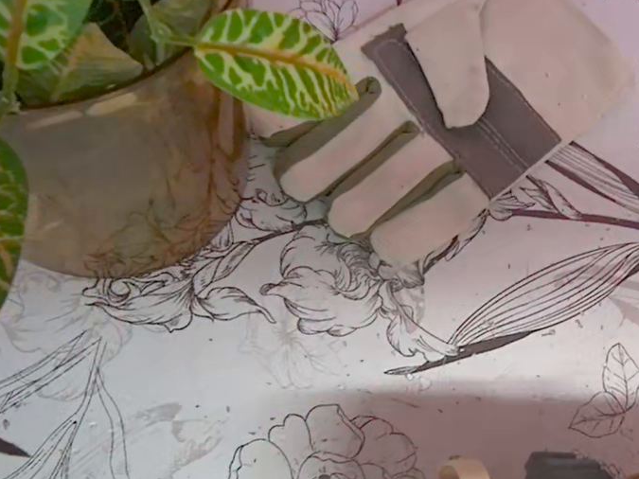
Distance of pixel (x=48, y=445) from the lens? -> about 35 cm
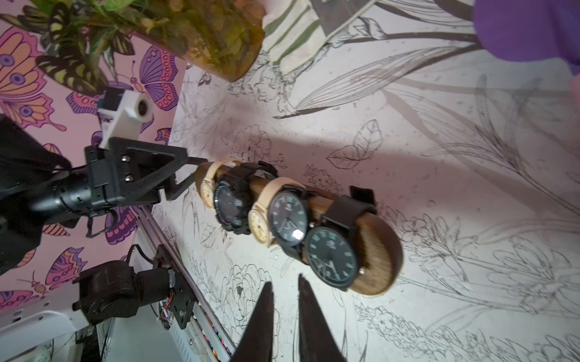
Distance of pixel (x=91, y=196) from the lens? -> about 22 cm
